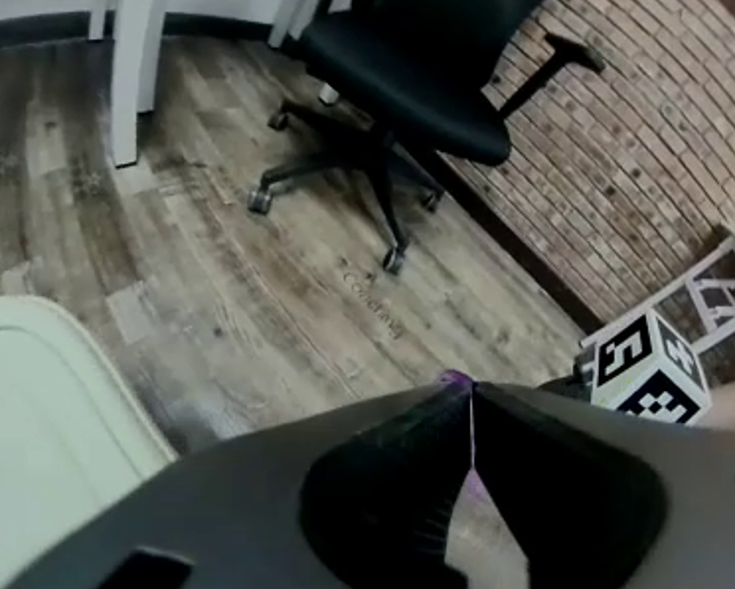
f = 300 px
measured distance the black office chair seen at x=427, y=22 to the brick wall seen at x=706, y=159 - 1036 mm
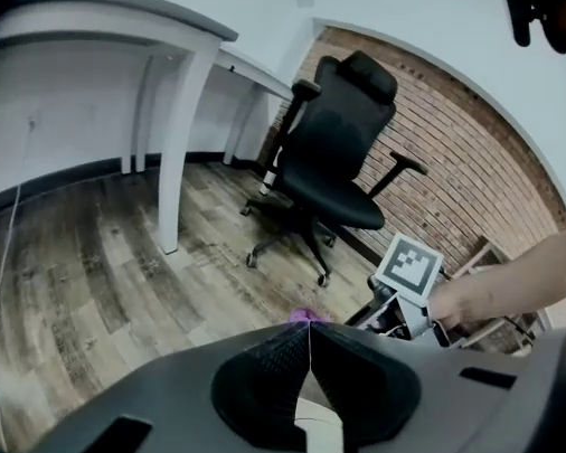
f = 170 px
measured distance the chair seen at x=336, y=150 to the spot at pixel x=336, y=308 - 829 mm
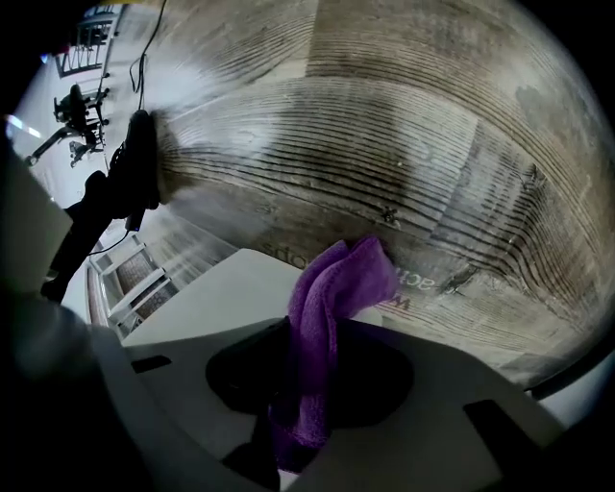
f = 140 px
measured distance the spot at pixel x=279, y=148 to the purple cloth seen at x=327, y=316 - 133 mm
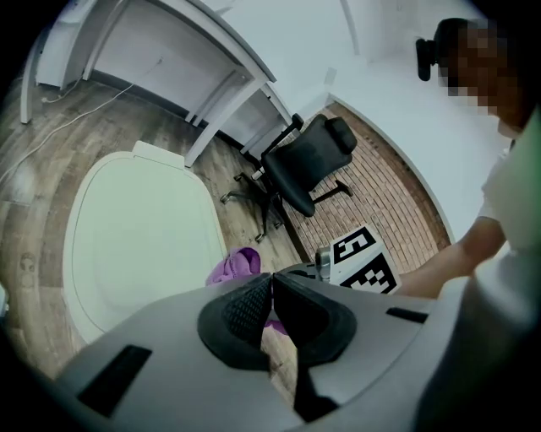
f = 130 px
measured distance the spot at pixel x=347, y=242 to the cloth seen at x=234, y=267 - 154 mm
